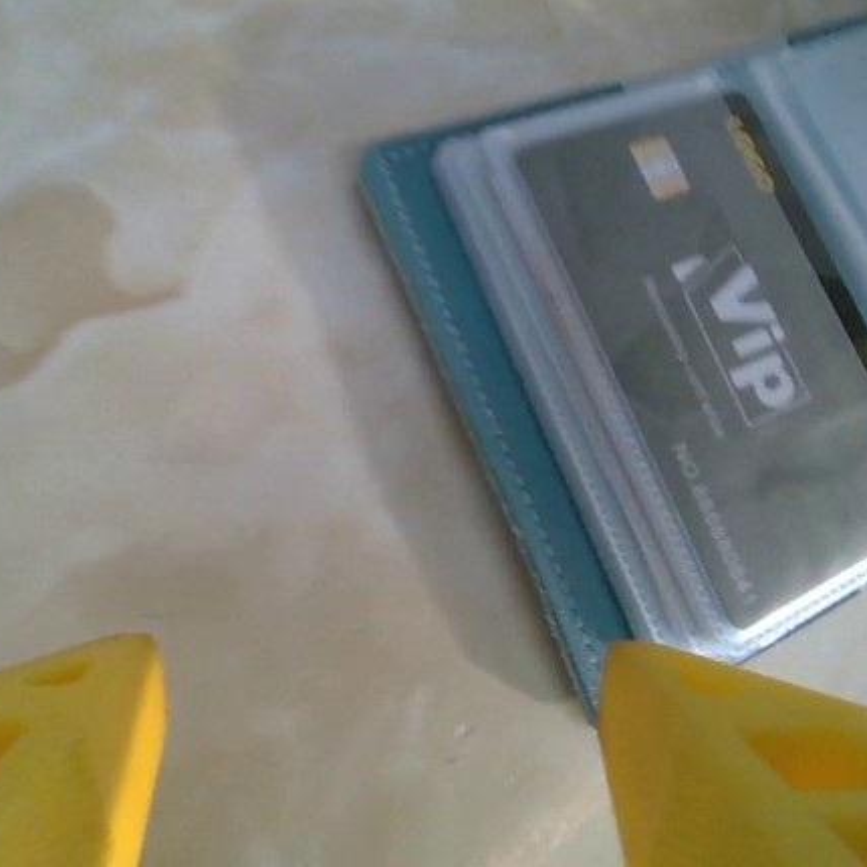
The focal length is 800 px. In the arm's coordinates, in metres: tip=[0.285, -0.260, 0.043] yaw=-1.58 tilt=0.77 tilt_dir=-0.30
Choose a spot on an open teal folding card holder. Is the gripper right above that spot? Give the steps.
Open teal folding card holder: pixel (472, 392)
Going straight down, the gripper lands at: (330, 665)
Error right in the image ~ 0.021 m
Error up in the image ~ 0.042 m
Image right, in the arm's axes = (cos(yaw), sin(yaw)) = (cos(-1.58), sin(-1.58)) = (-0.009, -1.000)
Image up, in the arm's axes = (-sin(yaw), cos(yaw)) = (1.000, -0.009)
Move = error right * image right + error up * image up = 0.021 * (-0.009, -1.000) + 0.042 * (1.000, -0.009) = (0.042, -0.021) m
Target = tip + move = (0.285, -0.260) + (0.042, -0.021) = (0.327, -0.281) m
Distance to move = sqrt(0.042**2 + (-0.021)**2) = 0.047 m
Lined up (within 0.02 m)? 0.047 >= 0.02, so no
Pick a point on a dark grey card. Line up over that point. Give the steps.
Dark grey card: pixel (730, 384)
Going straight down, the gripper lands at: (330, 665)
Error right in the image ~ 0.065 m
Error up in the image ~ 0.046 m
Image right, in the arm's axes = (cos(yaw), sin(yaw)) = (cos(-1.58), sin(-1.58)) = (-0.009, -1.000)
Image up, in the arm's axes = (-sin(yaw), cos(yaw)) = (1.000, -0.009)
Move = error right * image right + error up * image up = 0.065 * (-0.009, -1.000) + 0.046 * (1.000, -0.009) = (0.045, -0.065) m
Target = tip + move = (0.285, -0.260) + (0.045, -0.065) = (0.330, -0.325) m
Distance to move = sqrt(0.045**2 + (-0.065)**2) = 0.079 m
Lined up to begin with (within 0.02 m)? 0.079 >= 0.02, so no
